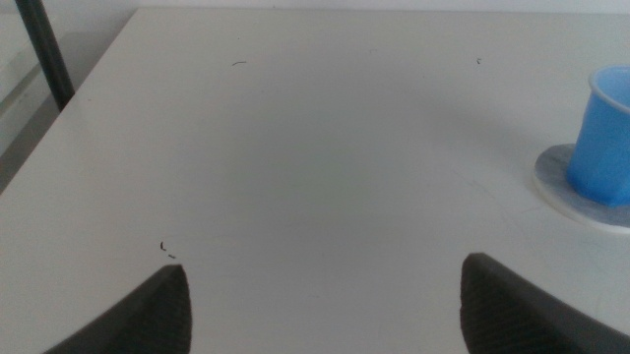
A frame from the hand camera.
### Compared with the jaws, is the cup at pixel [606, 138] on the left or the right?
Right

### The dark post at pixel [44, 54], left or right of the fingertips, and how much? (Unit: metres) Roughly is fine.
0.23 m to the left

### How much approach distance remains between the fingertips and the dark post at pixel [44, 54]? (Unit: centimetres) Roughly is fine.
29 cm

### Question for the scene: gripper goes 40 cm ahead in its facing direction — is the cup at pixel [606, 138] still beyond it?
No

